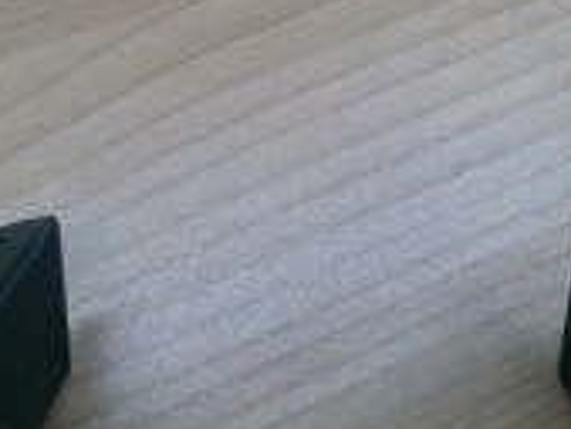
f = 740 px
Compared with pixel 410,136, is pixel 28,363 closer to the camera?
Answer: Yes.
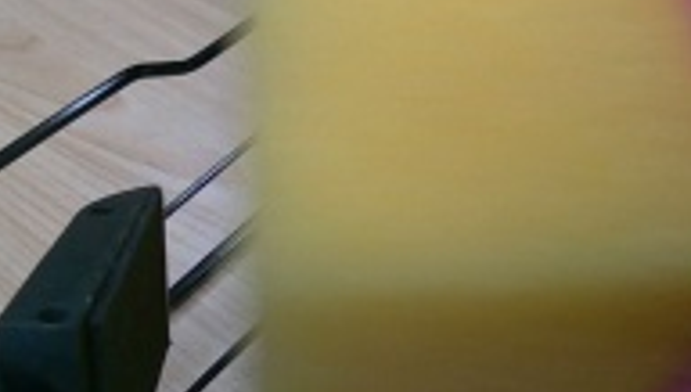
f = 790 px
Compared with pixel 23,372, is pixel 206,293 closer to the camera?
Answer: No.
